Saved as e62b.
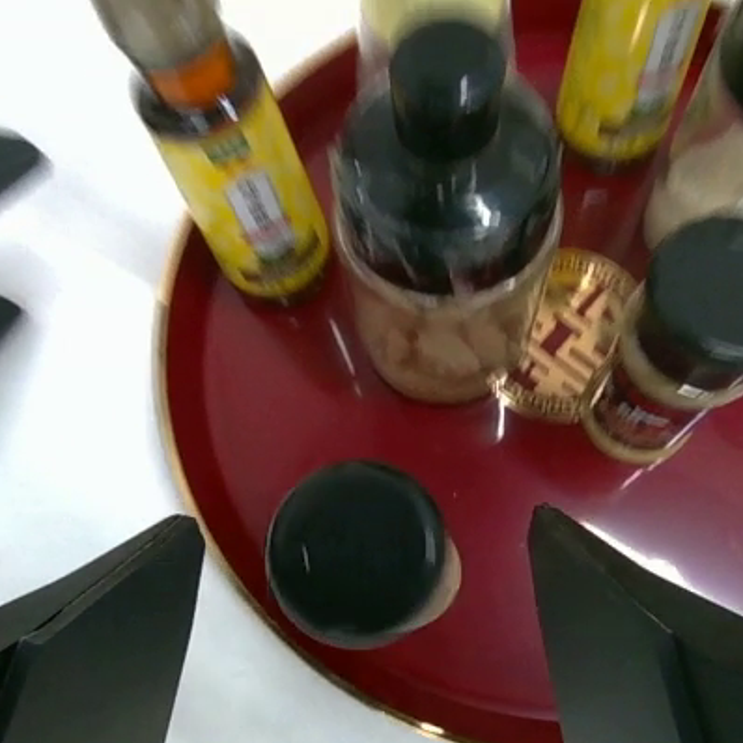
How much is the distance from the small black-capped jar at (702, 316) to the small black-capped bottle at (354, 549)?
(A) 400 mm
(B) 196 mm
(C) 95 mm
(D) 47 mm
C
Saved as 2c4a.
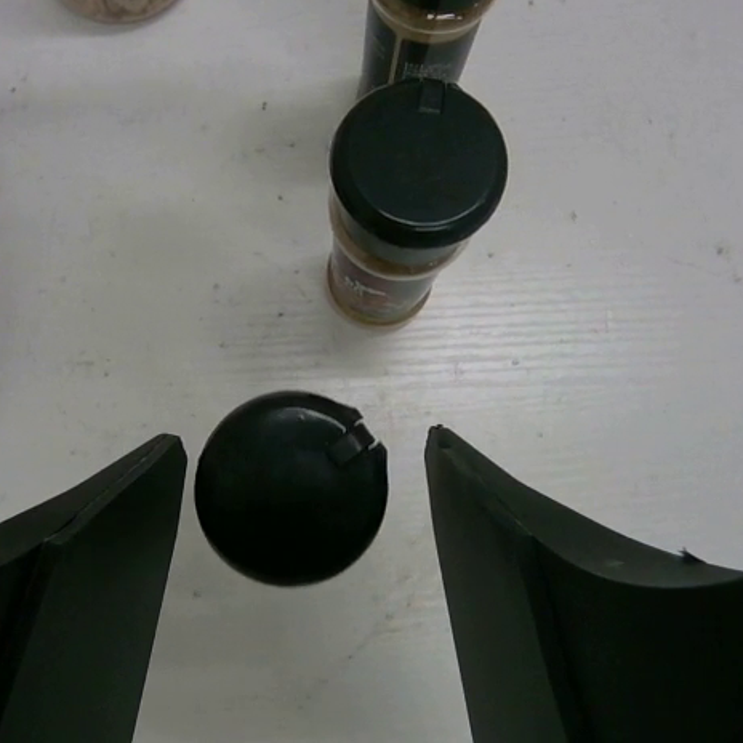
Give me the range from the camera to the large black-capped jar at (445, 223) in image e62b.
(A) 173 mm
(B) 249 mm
A
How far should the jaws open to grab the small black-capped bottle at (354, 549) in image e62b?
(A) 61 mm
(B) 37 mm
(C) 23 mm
B
